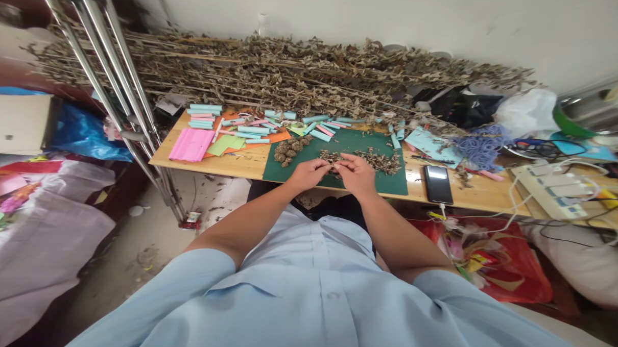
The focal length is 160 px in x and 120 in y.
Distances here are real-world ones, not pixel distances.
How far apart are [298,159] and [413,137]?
417 millimetres

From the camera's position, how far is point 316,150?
535 mm

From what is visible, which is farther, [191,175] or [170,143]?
[191,175]

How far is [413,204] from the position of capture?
4.552 feet

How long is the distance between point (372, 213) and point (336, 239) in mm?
123

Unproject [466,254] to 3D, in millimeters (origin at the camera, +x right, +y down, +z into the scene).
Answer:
(772, 535, 885)

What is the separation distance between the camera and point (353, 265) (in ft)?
0.954

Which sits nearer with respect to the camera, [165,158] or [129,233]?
[165,158]

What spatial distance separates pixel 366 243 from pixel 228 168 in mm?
515

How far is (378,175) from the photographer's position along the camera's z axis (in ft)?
1.770

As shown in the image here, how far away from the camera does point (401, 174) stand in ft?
1.813

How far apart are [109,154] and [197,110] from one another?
559 mm

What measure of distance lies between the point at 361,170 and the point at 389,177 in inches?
7.62

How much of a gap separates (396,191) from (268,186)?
442 mm

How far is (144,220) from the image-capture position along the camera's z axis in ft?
3.110

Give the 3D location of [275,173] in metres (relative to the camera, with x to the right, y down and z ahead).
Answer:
(-0.102, 0.001, 0.481)

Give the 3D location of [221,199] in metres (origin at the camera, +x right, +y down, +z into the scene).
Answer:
(-0.612, 0.241, 1.072)

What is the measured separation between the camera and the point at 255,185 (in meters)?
0.641

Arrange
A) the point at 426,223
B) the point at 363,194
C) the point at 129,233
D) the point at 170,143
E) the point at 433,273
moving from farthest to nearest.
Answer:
the point at 129,233
the point at 426,223
the point at 170,143
the point at 363,194
the point at 433,273

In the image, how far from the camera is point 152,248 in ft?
2.953

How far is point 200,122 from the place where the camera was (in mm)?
496

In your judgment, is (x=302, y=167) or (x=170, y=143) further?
(x=170, y=143)

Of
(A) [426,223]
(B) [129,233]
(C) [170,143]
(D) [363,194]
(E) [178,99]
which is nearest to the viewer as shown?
(D) [363,194]
